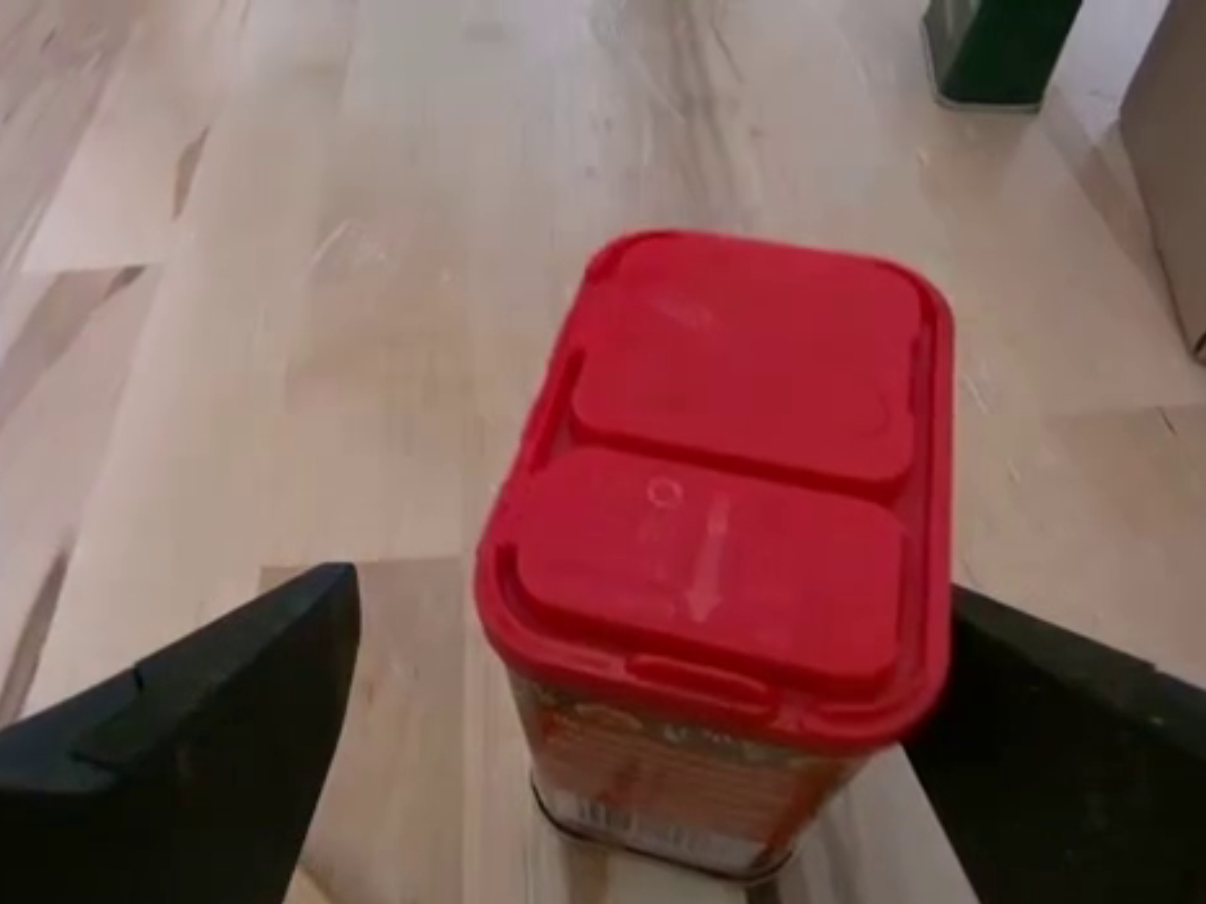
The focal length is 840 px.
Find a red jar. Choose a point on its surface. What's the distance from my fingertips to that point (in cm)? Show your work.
Where the fingertips would meet: pixel (625, 613), depth ≈ 10.9 cm
Red jar: pixel (715, 529), depth ≈ 8.0 cm
Ahead = object depth - fingertip depth = 8.0 - 10.9 = -2.9 cm
Right of the fingertips ≈ 0.6 cm
Down from the fingertips ≈ -1.3 cm
Straight-line distance = sqrt(ahead^2 + right^2 + down^2) = sqrt((-2.9)^2 + 0.6^2 + (-1.3)^2) = 3.2 cm
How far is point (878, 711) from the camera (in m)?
0.074
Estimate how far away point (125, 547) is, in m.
0.187
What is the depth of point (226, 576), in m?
0.181
